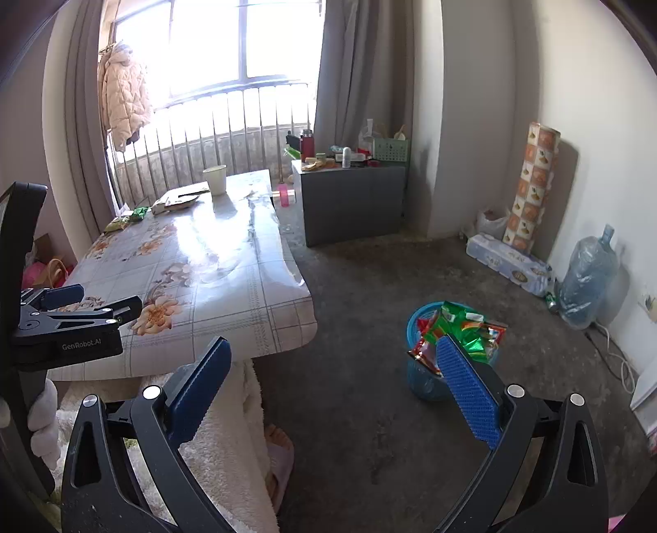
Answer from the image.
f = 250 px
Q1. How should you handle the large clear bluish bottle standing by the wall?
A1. Grip it gently and keep it upright so the thin plastic doesn't dent or slip.

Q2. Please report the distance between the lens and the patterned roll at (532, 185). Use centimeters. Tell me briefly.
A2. About 90.1 cm from the camera.

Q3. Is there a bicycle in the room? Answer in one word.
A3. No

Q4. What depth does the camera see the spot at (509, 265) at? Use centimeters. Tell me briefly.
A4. That's 104.2 cm.

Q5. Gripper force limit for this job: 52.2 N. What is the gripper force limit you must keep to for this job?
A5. The gripper force limit is 52.2 N.

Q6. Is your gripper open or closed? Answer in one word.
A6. Open

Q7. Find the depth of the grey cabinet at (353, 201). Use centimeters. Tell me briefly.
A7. Close to 121.4 cm.

